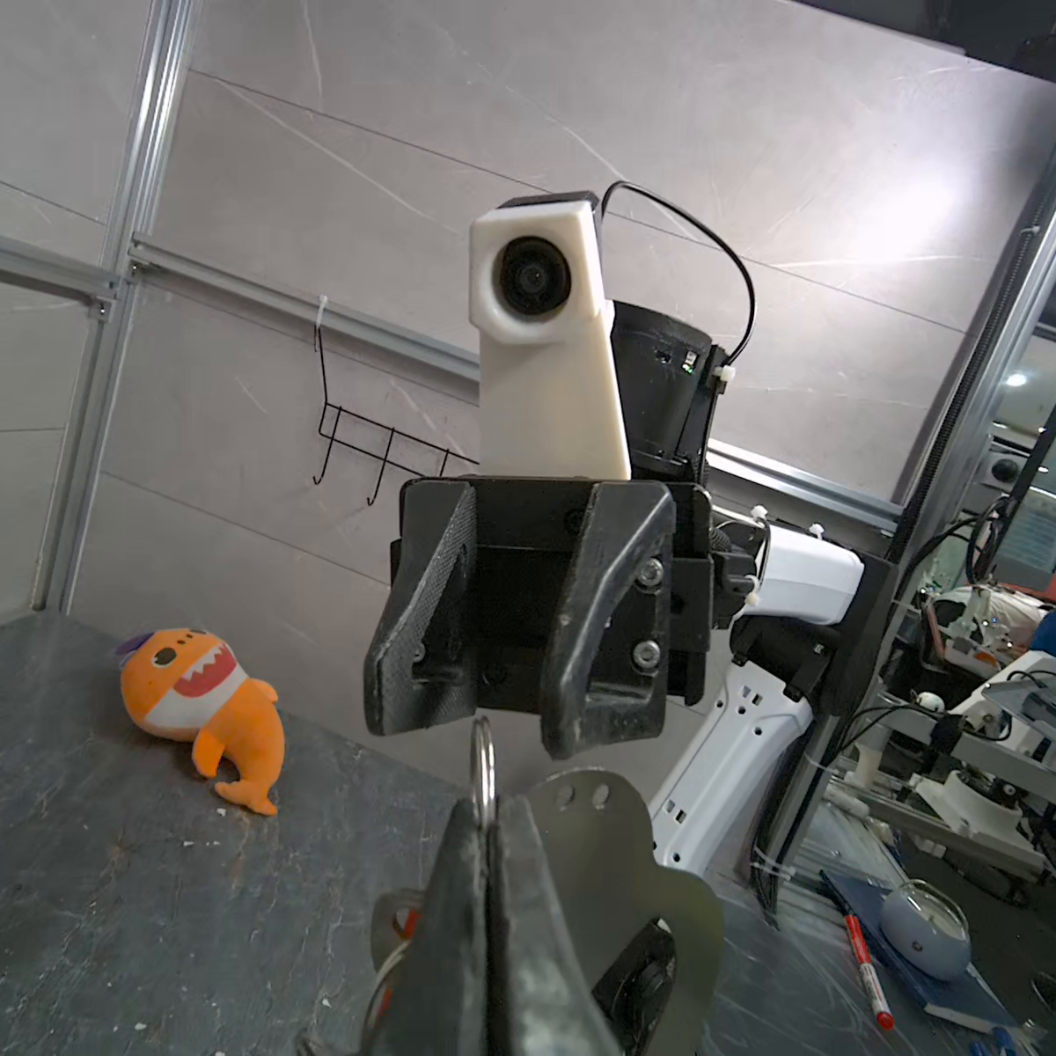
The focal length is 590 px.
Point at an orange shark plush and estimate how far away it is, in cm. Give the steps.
Position in the image: (189, 694)
Opposite edges: (130, 639), (280, 768)
Size in the image = sqrt((280 - 130)^2 + (768 - 639)^2) = 198 px
Real size: about 21.5 cm
Depth = focal length * real size / size in the image = 590 * 21.5 / 198 = 64.1 cm
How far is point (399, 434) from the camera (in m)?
0.767
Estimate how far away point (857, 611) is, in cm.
44.7
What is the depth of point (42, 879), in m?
0.465
